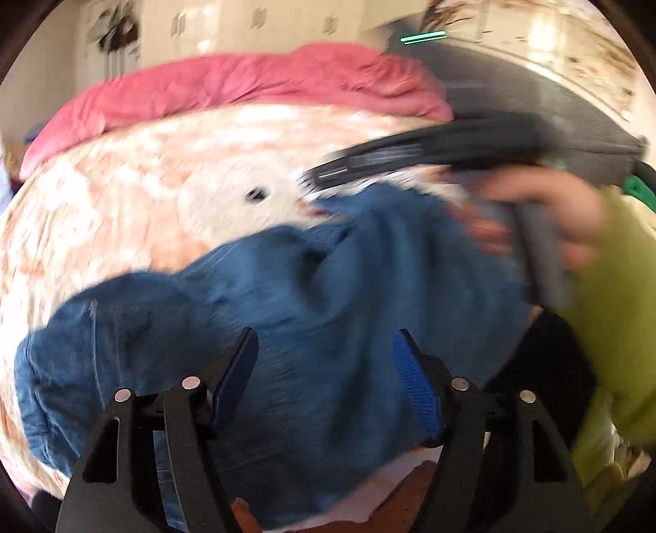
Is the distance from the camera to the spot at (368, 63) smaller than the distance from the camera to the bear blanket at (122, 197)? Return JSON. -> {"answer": false}
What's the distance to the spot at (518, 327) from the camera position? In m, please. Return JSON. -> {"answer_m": 0.200}
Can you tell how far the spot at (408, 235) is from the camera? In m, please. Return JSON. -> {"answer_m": 0.220}
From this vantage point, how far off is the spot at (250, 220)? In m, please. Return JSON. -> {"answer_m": 0.243}
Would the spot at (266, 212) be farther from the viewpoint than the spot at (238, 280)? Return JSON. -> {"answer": true}
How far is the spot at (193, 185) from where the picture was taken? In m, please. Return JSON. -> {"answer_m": 0.278}
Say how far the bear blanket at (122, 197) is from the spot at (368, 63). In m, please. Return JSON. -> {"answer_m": 1.006}
